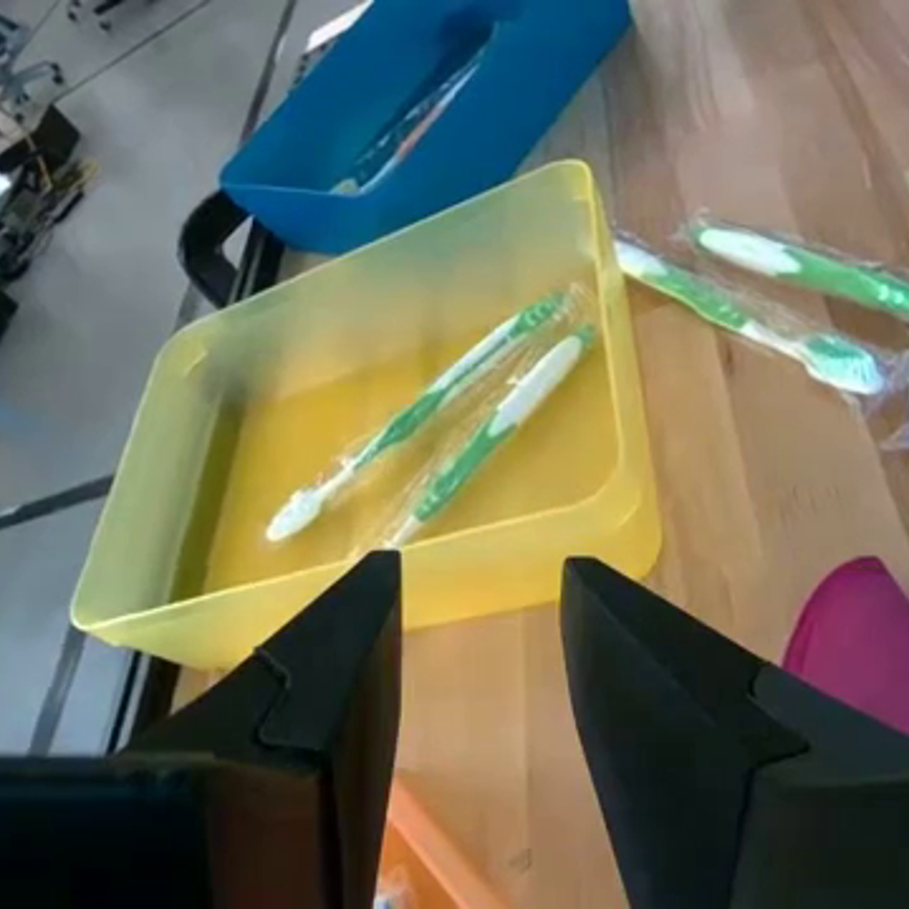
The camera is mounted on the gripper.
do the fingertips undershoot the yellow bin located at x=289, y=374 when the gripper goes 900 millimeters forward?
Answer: no
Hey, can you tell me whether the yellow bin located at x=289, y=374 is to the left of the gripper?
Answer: yes
